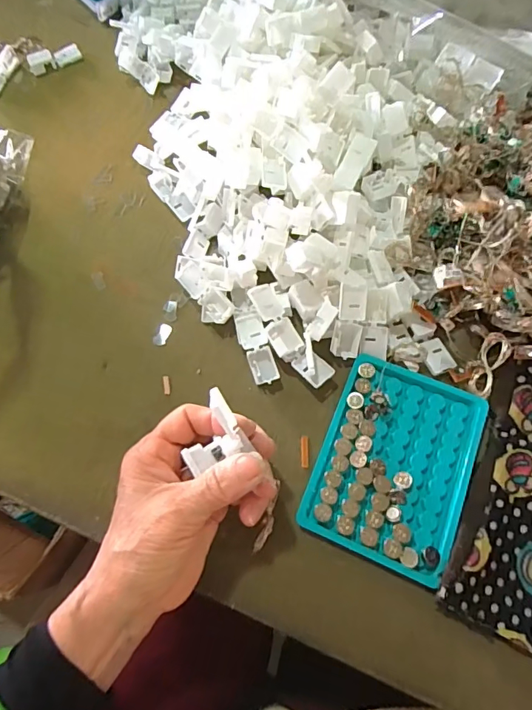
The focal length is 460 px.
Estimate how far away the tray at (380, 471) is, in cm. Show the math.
Edge pixels: (432, 378), (365, 559)
True size ≈ 13.0 cm
Size in the image = √((432 - 365)² + (559 - 378)²) = 193 px
Depth = focal length × true size / size in the image = 460 × 13.0 / 193 = 31.0 cm
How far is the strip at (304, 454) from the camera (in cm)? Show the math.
Edge pixels: (304, 436), (305, 469)
True size ≈ 2.3 cm
Size in the image = √((305 - 304)² + (469 - 436)²) = 33 px
Depth = focal length × true size / size in the image = 460 × 2.3 / 33 = 32.1 cm
